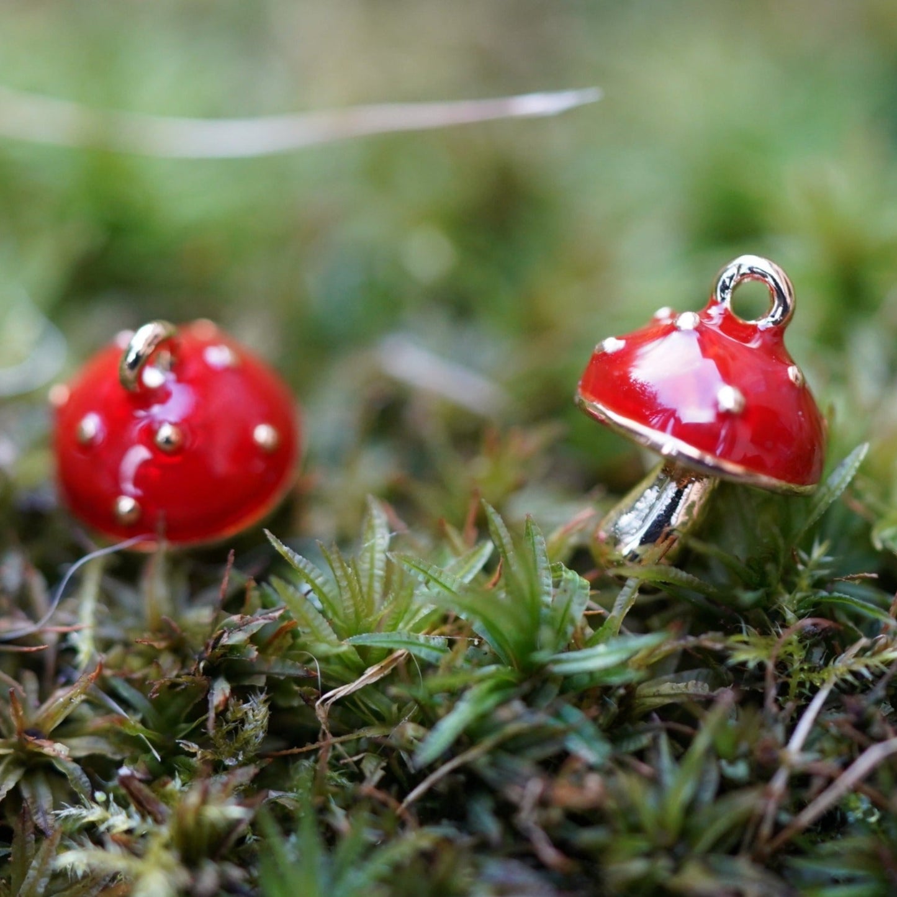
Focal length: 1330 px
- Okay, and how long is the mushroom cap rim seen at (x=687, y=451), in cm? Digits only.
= 1.1
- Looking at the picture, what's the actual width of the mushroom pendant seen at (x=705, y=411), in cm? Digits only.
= 1.2
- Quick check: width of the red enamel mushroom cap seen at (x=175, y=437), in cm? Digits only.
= 1.2
